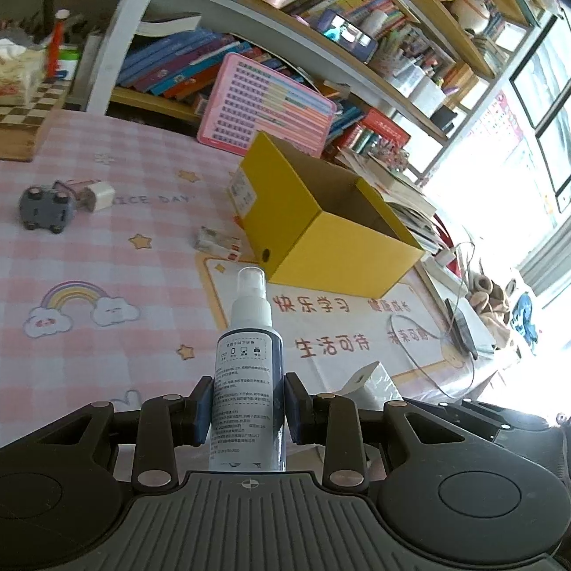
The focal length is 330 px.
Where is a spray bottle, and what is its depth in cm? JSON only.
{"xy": [248, 365], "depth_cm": 13.6}
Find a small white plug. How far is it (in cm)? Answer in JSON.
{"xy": [99, 195], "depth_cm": 32.8}
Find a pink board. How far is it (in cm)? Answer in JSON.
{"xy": [269, 106], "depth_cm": 63.6}
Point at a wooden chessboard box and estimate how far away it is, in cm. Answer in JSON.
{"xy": [1, 124], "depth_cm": 28.5}
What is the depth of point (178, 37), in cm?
50.4
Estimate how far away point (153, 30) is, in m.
0.44
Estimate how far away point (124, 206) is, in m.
0.38
